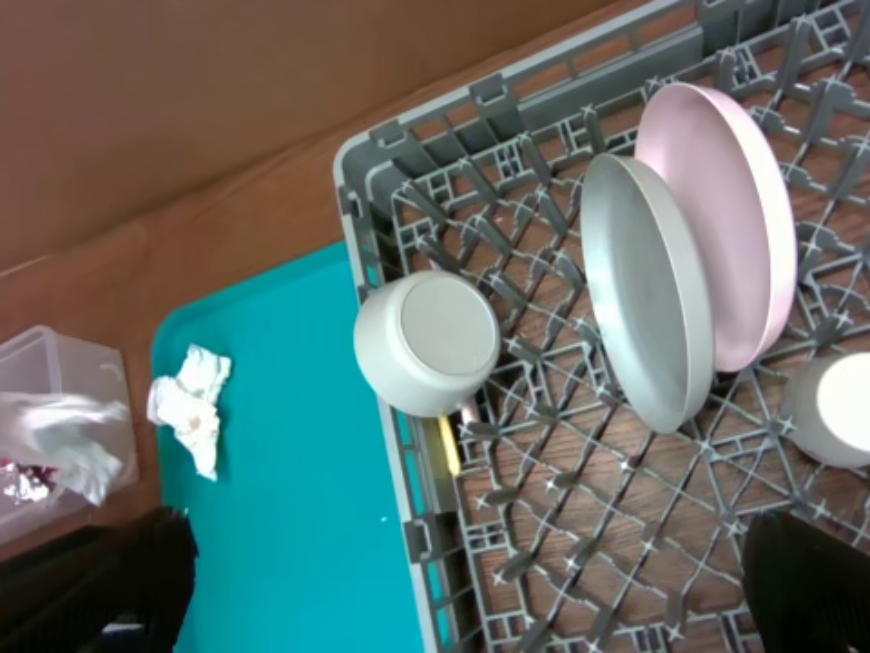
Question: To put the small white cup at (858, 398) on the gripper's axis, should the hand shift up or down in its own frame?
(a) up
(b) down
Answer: b

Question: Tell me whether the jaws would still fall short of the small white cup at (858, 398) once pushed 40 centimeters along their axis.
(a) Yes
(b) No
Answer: b

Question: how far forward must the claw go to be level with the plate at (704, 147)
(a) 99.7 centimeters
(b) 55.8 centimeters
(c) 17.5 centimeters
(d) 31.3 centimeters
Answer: d

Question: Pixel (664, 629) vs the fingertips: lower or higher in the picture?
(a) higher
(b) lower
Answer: b

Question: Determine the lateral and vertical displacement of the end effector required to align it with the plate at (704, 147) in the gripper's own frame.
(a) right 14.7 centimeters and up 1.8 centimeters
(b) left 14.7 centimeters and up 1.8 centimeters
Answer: a

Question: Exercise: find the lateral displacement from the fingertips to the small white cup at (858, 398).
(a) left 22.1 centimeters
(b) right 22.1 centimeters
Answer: b

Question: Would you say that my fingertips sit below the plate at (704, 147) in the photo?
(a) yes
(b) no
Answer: a

